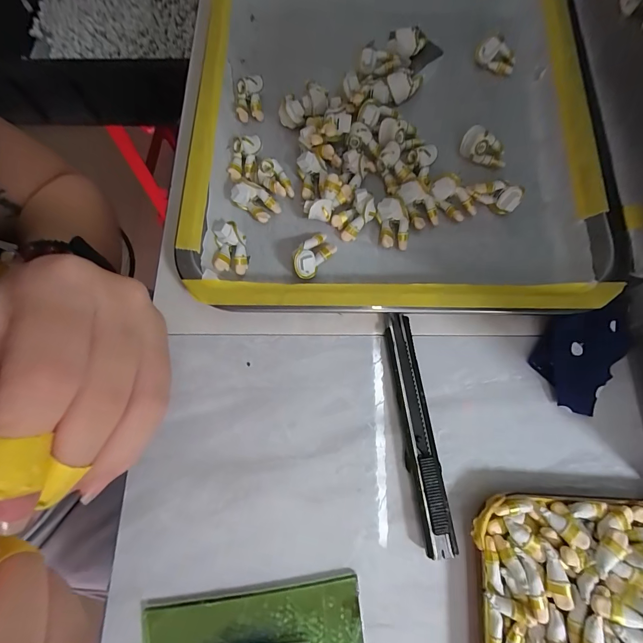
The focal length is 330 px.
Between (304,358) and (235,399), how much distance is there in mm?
47

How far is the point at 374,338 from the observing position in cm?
19.7

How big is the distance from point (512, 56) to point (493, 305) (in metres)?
0.20

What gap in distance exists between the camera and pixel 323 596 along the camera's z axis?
16.1 centimetres

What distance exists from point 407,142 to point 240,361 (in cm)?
18.3

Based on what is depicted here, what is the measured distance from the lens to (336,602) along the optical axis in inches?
6.31

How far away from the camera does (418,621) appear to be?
0.16 metres

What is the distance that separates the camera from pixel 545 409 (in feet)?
0.61

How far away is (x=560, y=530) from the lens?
15.7 centimetres

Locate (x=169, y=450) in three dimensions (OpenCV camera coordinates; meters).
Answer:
(-0.085, 0.073, 0.185)

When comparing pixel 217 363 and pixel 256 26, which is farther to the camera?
pixel 256 26

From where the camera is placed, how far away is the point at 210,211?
20.9cm

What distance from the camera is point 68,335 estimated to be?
10.2 centimetres

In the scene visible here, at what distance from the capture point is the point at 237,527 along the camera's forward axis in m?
0.17

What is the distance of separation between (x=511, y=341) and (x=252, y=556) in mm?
187

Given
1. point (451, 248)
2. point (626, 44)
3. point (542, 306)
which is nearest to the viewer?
point (542, 306)

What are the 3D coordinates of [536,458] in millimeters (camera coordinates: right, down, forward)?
(117, 75, 179)

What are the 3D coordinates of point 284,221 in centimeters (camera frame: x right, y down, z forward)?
(-2.5, -6.6, 21.7)

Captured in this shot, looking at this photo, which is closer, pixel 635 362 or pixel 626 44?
pixel 635 362

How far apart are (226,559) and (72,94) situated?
0.73m

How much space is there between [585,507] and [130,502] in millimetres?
232

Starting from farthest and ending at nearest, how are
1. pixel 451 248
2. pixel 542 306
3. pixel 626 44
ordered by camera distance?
pixel 626 44, pixel 451 248, pixel 542 306
